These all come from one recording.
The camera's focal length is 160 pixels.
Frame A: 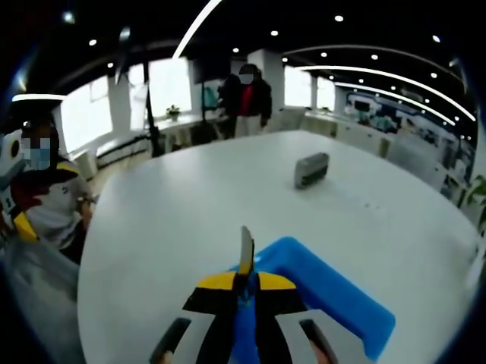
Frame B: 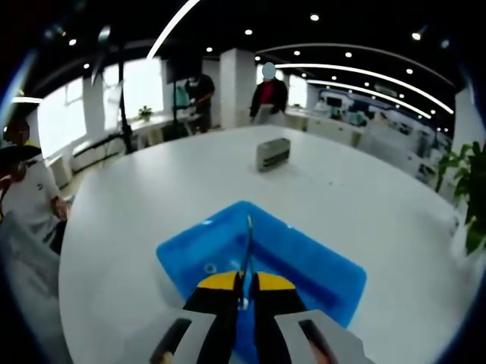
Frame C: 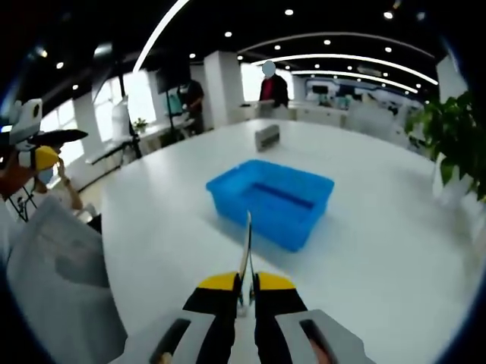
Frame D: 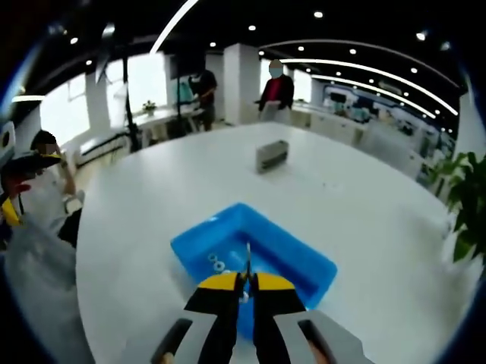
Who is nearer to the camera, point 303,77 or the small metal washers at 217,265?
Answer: small metal washers at 217,265
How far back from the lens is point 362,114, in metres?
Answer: 3.388
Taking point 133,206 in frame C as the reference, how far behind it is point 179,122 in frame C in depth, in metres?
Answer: 1.679
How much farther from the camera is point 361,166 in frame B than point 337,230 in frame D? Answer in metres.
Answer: 0.212
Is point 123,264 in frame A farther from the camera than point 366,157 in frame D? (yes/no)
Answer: No.
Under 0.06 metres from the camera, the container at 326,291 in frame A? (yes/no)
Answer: No.
